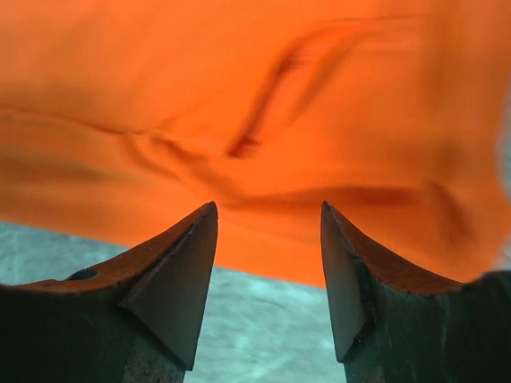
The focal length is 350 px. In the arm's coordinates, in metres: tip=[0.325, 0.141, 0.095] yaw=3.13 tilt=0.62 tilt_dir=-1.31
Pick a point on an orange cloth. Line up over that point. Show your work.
Orange cloth: at (266, 85)
Where the gripper would land: (297, 162)
Gap right in the picture ≈ -0.019 m
Gap up in the picture ≈ 0.048 m
Picture right, in the arm's axes = (cos(yaw), sin(yaw)) = (cos(3.13), sin(3.13)) = (-1.000, 0.012)
Picture up, in the arm's axes = (-sin(yaw), cos(yaw)) = (-0.012, -1.000)
Move = gap right × picture right + gap up × picture up = -0.019 × (-1.000, 0.012) + 0.048 × (-0.012, -1.000) = (0.018, -0.048) m
Target = tip + move = (0.325, 0.141) + (0.018, -0.048) = (0.343, 0.093) m
Distance to move = √(0.018² + (-0.048)²) = 0.051 m
Lined up before the move (within 0.02 m)? 0.051 ≥ 0.02, so no
